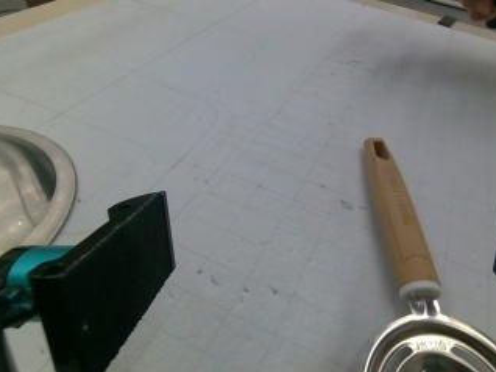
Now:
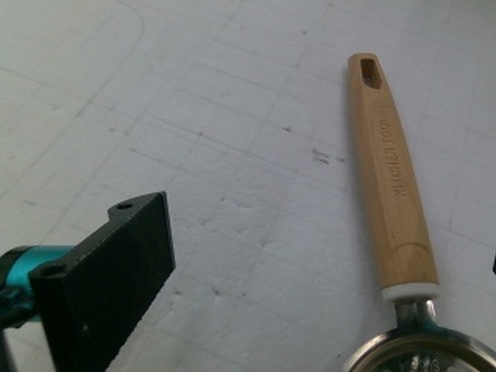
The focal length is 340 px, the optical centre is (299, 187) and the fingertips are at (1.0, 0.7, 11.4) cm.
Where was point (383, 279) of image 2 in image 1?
[399, 280]
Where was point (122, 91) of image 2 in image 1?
[202, 155]
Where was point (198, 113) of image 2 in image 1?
[257, 171]
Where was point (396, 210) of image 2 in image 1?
[406, 234]
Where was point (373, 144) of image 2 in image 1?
[386, 193]
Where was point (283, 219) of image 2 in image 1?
[321, 245]
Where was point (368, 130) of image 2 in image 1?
[382, 185]
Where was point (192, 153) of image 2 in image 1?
[254, 198]
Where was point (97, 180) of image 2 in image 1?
[186, 211]
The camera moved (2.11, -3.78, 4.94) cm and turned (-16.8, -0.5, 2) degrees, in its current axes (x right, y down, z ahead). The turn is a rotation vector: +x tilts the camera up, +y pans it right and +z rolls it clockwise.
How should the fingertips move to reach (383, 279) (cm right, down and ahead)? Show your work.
Same point in image 1: (399, 280)
Lens distortion: small
Corrected for the turn = (399, 280) rotated by (16.8, 0.5, -2) degrees = (400, 175)
Disparity in y = 175 - 279 = -104 px
Pixels from centre = 175 - 187 = -12 px
Depth = (focal length · move down - pixels from centre · move ahead) / disparity = (340 · (-3.78) - (-12) · 4.94) / (-104) = (-1285.2 - (-59.28)) / (-104) = -1225.92 / (-104) = 11.8 cm
Right of the camera = (x - centre x) · depth / focal length = (383 - 299) · 11.8 / 340 = 2.9 cm
Down from the camera = (y - centre y) · depth / focal length = (279 - 187) · 11.8 / 340 = 3.2 cm
From the fingertips = (right, down, depth) - fingertips = (2.9, 3.2, 11.8) - (1.0, 0.7, 11.4) = (1.9, 2.5, 0.4) cm
Between the fingers? no
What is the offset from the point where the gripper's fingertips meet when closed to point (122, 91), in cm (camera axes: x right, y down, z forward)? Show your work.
Same point in image 1: (202, 155)
Lens distortion: small
Corrected for the turn = (202, 155) rotated by (16.8, 0.5, -2) degrees = (195, 52)
Disparity in x = 195 - 122 = 73 px
Pixels from centre = 195 - 299 = -104 px
Depth = (focal length · move right - pixels from centre · move ahead) / disparity = (340 · 2.11 - (-104) · 4.94) / 73 = (717.4 - (-513.76)) / 73 = 1231.16 / 73 = 16.9 cm
Right of the camera ≈ -9.0 cm
Down from the camera ≈ -4.8 cm
From the fingertips = (right, down, depth) - fingertips = (-9.0, -4.8, 16.9) - (1.0, 0.7, 11.4) = (-10.0, -5.5, 5.5) cm
Between the fingers? no
